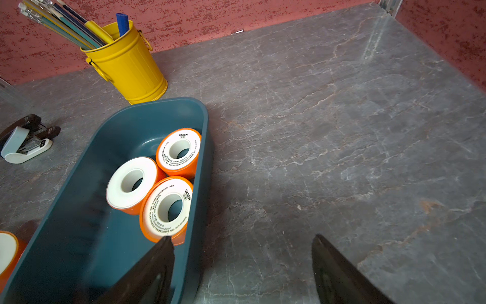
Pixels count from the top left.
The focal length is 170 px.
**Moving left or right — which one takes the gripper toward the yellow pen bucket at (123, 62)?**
left

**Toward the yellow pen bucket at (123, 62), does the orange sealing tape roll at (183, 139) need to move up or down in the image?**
up

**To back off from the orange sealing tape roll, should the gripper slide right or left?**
right

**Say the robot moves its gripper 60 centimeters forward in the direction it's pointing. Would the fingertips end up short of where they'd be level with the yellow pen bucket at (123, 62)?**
no

